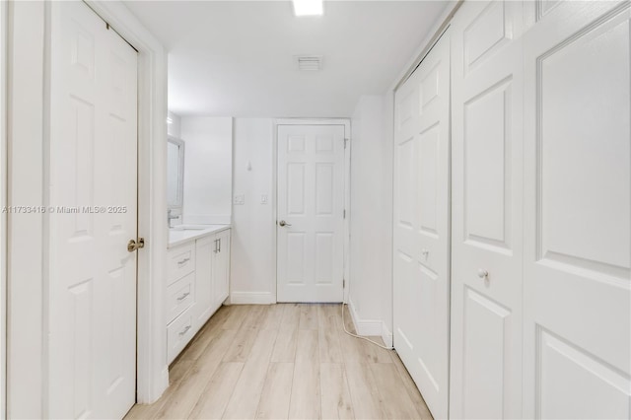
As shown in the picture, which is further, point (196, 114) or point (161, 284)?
point (196, 114)

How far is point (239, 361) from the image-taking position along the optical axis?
2070 mm

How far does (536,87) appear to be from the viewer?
835mm

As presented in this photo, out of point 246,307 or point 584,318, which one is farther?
point 246,307

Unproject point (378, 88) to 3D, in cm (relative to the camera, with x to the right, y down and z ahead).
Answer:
(52, -101, 234)

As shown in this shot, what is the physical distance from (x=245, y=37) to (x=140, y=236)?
1.29m

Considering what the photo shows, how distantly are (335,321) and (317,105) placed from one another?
7.04 feet

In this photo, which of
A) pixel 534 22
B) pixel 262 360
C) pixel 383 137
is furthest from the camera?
pixel 383 137

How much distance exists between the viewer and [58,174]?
3.59 feet

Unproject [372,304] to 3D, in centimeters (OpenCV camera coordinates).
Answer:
(50, 84, 252)

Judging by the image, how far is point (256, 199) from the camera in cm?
329

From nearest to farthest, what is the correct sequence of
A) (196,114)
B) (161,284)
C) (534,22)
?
(534,22), (161,284), (196,114)

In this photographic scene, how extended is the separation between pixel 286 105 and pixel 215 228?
1.41 metres

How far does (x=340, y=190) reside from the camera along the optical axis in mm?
3281

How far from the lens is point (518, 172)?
909 mm

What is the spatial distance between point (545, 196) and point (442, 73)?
93 centimetres

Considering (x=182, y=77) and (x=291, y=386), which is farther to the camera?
(x=182, y=77)

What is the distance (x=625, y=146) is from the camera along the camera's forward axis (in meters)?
0.60

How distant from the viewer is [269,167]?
329 centimetres

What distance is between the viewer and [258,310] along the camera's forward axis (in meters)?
3.09

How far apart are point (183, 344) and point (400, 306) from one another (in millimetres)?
1637

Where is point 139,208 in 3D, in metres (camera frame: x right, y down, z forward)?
(-1.00, -0.01, 1.62)

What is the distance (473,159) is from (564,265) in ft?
1.80
